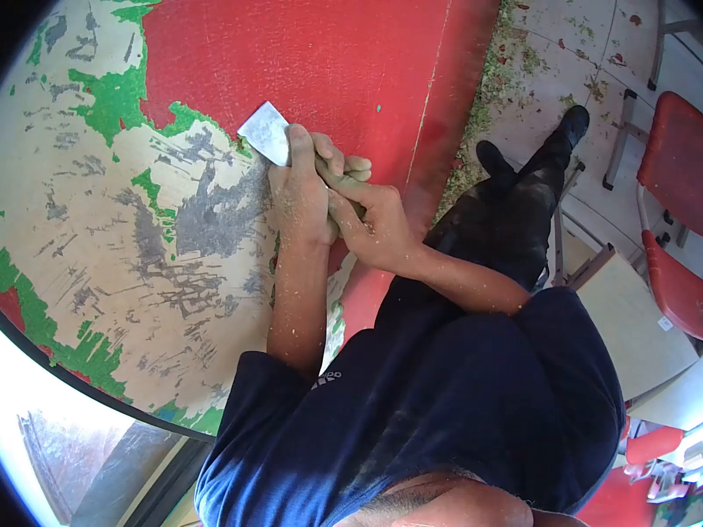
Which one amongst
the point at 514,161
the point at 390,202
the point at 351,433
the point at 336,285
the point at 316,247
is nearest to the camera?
the point at 351,433

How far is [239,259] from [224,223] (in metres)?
0.06

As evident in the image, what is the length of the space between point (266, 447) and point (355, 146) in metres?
0.40

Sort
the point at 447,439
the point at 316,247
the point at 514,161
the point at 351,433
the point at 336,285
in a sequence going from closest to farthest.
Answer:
the point at 447,439
the point at 351,433
the point at 316,247
the point at 336,285
the point at 514,161

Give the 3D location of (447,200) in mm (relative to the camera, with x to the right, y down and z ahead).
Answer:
(509, -345, 1358)

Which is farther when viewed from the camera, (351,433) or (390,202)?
(390,202)

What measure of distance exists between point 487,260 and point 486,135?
88.8cm

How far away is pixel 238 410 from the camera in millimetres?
255

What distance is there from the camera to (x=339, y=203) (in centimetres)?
25.2

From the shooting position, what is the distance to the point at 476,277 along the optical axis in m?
0.30

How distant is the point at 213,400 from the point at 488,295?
429mm

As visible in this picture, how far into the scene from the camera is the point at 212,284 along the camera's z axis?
0.26 meters

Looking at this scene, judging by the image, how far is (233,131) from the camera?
0.20 metres

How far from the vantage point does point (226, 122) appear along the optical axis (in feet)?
0.61

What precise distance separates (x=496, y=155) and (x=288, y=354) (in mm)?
1196

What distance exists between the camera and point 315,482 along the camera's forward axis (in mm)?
166

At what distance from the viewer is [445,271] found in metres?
0.29

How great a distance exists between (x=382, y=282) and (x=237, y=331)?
0.69 metres

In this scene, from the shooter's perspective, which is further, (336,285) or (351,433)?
(336,285)

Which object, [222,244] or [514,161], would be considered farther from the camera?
[514,161]

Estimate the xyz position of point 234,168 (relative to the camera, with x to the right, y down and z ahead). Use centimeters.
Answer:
(-10.9, -8.8, 22.2)

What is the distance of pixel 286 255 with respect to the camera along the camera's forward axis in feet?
0.86

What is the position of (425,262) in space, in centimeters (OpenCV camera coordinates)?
(7.8, -0.2, 27.9)
